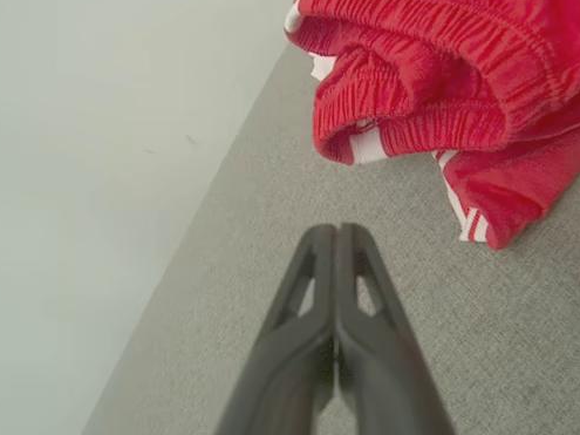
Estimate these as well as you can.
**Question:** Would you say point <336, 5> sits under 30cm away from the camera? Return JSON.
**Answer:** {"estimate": true}

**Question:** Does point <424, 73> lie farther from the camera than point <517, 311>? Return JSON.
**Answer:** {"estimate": false}

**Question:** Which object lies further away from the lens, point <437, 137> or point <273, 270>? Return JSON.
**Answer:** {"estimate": "point <273, 270>"}

